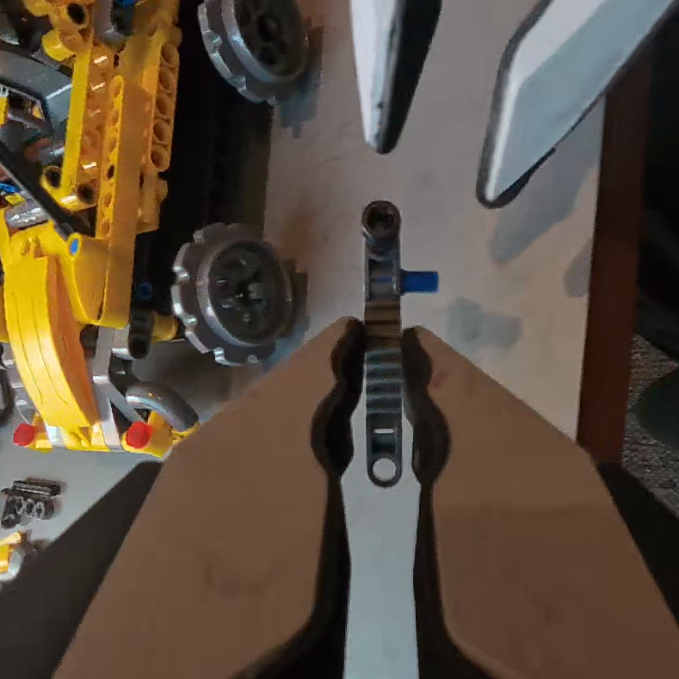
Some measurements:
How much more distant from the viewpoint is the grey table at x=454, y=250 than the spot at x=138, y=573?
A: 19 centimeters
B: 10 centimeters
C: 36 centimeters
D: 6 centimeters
B
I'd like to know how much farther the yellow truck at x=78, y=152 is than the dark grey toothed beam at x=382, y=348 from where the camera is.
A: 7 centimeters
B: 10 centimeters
A
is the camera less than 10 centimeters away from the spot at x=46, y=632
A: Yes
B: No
A
